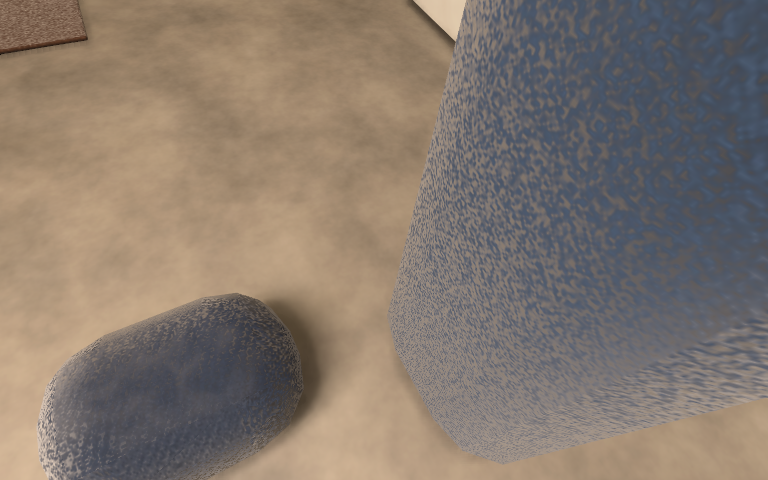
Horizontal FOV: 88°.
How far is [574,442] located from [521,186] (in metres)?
0.30

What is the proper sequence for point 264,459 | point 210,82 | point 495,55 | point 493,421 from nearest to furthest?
point 495,55
point 493,421
point 264,459
point 210,82

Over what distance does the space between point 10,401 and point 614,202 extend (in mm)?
949

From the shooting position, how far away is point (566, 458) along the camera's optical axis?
2.366 ft

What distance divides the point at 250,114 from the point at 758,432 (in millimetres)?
1375

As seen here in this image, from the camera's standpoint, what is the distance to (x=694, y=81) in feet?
0.50

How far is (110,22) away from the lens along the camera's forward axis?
132.1 cm

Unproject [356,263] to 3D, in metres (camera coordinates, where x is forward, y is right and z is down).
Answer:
(0.903, -0.062, 0.053)

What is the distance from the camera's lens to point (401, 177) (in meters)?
1.06

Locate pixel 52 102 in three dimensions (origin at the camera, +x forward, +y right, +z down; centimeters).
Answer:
(109.4, -90.5, -37.5)

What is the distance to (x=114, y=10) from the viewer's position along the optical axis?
4.465 feet

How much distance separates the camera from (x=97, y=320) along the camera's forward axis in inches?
30.68

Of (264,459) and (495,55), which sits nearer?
(495,55)

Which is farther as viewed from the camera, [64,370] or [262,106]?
[262,106]

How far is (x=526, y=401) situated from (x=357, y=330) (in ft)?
1.58

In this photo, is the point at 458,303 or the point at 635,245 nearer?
the point at 635,245

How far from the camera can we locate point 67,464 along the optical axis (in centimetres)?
48.4

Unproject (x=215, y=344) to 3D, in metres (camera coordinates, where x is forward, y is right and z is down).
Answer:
(0.559, -0.235, 0.146)

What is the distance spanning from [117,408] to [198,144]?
74.0cm

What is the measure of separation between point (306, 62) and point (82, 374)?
1087 millimetres

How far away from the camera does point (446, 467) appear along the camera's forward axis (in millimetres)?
695

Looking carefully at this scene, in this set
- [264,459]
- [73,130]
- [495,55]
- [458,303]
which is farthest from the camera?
[73,130]

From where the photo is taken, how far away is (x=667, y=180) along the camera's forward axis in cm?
17.6
